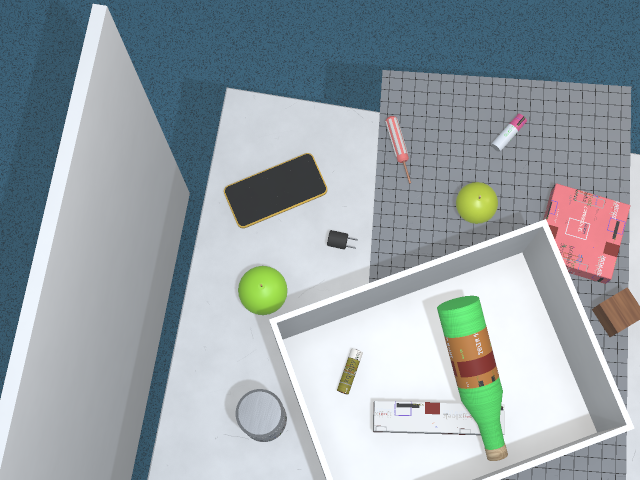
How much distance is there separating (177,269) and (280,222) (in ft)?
2.642

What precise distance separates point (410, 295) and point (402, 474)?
0.262 meters

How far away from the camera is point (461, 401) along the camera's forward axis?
1.600 metres

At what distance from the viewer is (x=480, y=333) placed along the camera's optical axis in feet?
5.120

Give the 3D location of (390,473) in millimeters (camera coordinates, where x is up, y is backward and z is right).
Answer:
(-336, -1642, 101)

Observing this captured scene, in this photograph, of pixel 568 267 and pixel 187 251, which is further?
pixel 187 251

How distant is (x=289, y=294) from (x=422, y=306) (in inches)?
7.83

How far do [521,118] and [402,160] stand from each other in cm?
19.4

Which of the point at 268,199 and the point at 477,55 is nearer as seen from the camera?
the point at 268,199

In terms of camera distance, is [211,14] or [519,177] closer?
[519,177]

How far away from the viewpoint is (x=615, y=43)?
2603mm

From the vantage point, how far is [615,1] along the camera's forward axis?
2.626 m

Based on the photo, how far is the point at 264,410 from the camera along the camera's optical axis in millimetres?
1546

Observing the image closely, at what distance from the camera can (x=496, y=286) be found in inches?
67.01

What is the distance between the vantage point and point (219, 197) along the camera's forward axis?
68.50 inches

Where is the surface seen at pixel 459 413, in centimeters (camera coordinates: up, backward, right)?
(-24.7, -162.4, 19.9)

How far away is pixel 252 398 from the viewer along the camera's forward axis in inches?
61.03
